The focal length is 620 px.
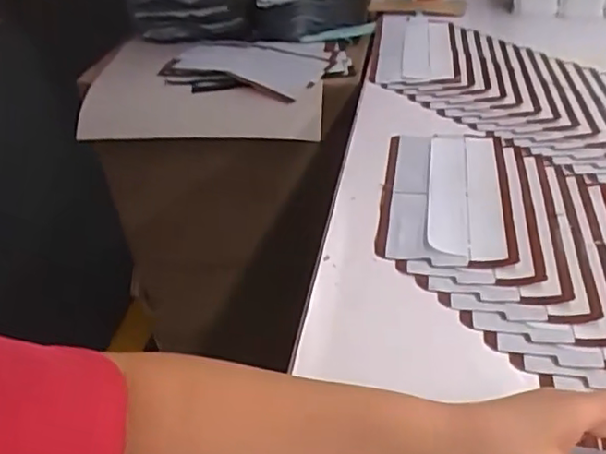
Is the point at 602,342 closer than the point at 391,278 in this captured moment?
Yes

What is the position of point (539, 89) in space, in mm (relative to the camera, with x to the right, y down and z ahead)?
(317, -185, 827)

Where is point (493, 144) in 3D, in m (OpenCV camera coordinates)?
(0.225, -0.098, 0.730)

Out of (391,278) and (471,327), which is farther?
(391,278)

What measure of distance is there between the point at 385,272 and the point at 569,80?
47.1 centimetres

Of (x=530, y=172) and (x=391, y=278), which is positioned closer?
(x=391, y=278)

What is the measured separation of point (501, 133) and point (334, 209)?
25.6 centimetres

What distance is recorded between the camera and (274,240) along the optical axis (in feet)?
3.416

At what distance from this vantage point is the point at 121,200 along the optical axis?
1102 mm

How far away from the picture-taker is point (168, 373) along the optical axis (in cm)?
37.6

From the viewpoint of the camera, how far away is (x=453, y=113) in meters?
0.798

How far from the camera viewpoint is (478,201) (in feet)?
2.021

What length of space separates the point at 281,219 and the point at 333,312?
47.8cm

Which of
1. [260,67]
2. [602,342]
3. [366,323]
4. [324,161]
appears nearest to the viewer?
[602,342]

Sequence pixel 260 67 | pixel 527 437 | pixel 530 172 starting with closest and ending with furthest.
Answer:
pixel 527 437, pixel 530 172, pixel 260 67

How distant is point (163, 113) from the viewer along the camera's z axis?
96.6 cm

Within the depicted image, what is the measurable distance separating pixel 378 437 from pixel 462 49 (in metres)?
0.724

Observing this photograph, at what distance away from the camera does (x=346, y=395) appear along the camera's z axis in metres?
0.370

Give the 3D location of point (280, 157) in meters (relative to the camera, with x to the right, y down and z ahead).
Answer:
(-0.034, -0.106, 0.946)

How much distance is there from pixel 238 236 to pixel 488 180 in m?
0.515

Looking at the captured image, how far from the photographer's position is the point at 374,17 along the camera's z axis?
3.631 ft

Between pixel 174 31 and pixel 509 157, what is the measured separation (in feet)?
2.310

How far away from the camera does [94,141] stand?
0.975 metres
